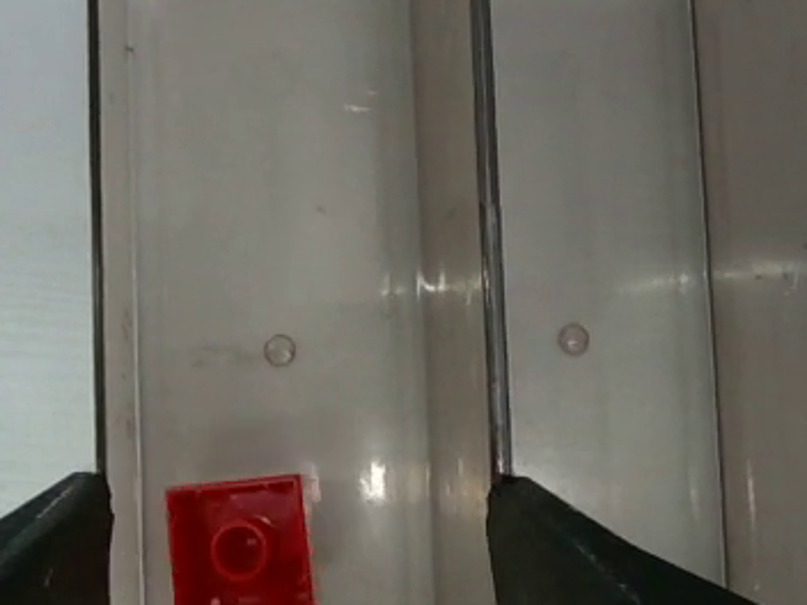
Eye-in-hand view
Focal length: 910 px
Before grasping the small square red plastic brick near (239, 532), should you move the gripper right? No
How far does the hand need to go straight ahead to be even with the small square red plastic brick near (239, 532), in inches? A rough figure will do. That'd be 1 inch.
